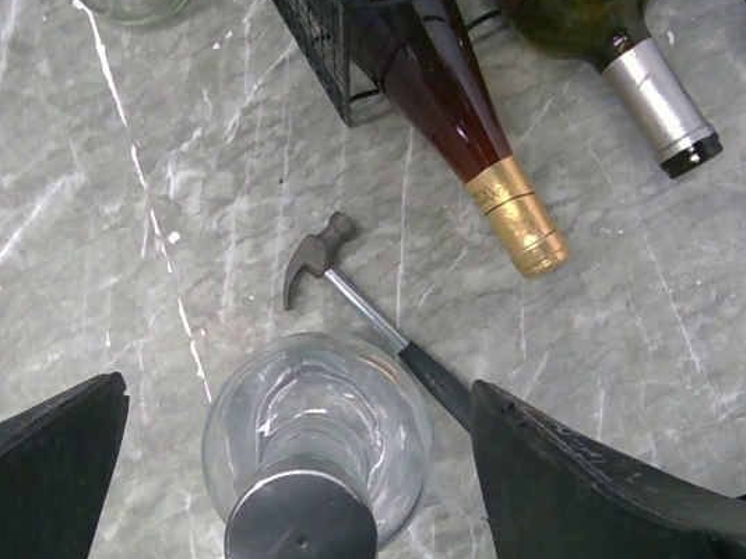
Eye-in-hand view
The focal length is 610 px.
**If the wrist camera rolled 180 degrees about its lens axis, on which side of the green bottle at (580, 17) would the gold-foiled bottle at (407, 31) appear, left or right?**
right

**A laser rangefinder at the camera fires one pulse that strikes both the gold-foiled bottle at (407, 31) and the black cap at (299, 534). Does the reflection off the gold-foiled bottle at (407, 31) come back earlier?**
no

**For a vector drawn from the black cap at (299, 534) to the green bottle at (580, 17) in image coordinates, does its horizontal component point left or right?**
right

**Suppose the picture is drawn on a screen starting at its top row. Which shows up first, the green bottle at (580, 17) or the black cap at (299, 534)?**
the green bottle

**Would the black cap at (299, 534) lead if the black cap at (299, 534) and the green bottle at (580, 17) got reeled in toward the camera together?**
yes

